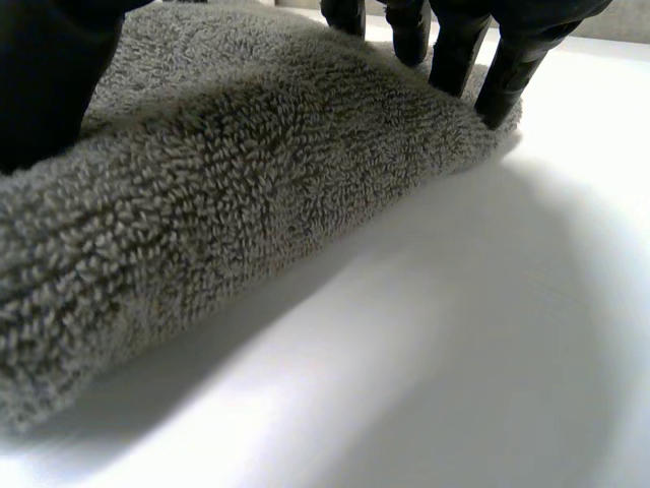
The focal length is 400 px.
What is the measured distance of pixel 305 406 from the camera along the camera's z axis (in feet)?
0.452

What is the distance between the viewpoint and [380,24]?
2.096 feet

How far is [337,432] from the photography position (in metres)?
0.131

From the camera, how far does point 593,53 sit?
0.426m

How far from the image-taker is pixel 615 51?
0.430 meters

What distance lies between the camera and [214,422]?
136mm

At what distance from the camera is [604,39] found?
0.500 metres
